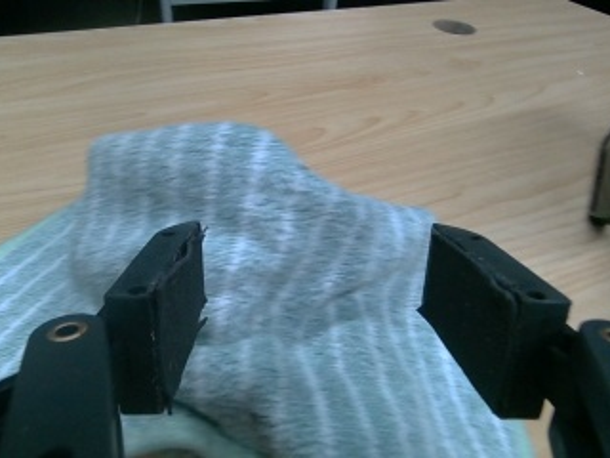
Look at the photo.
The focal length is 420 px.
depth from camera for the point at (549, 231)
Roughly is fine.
25cm
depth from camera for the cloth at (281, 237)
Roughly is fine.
17cm
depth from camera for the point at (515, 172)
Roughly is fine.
29cm
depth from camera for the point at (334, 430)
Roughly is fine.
14cm
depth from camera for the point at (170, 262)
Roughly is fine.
8cm
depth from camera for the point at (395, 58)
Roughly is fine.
41cm
